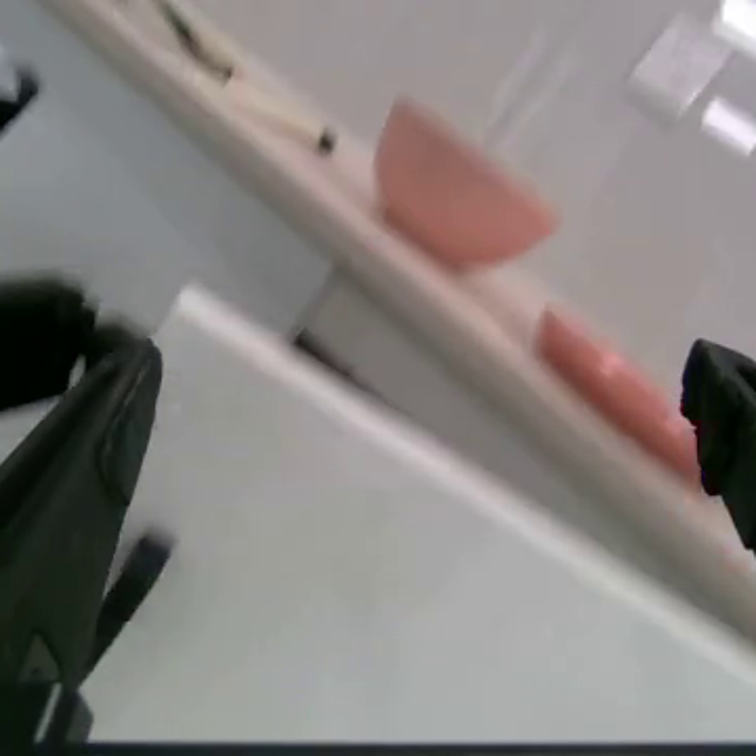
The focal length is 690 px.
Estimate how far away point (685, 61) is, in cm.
85.7
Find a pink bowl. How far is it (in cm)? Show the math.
Location: (458, 206)
Edge pixels: (379, 143), (520, 253)
Size in pixels = √((520 - 379)² + (253 - 143)²) = 179 px
True size ≈ 12.7 cm
Distance from the camera = focal length · true size / size in pixels = 690 · 12.7 / 179 = 49.0 cm
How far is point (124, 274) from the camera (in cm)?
47.7
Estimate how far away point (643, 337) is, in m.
0.895
